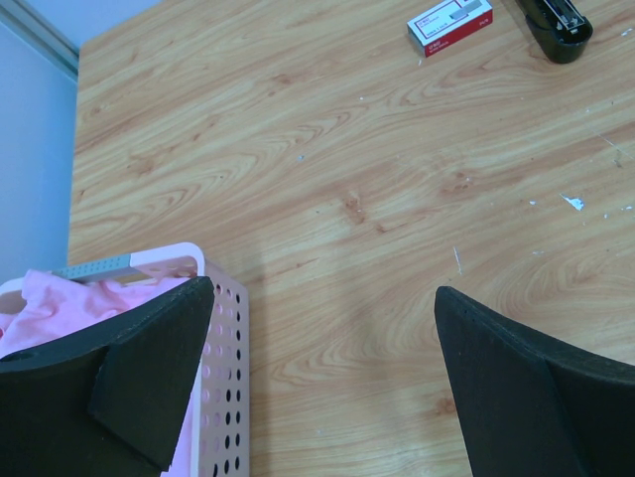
**Tell me whether the red-and-white box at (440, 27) sits left of the fingers. Reply YES or NO.**
NO

**The red-and-white box — how far ahead of the fingertips along the approach axis in cm? A rough figure will do. Write numbers in words.**
thirty centimetres

**you're the gripper. is the pink perforated basket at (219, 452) less than 7 centimetres from your fingertips? Reply YES or NO.**
NO

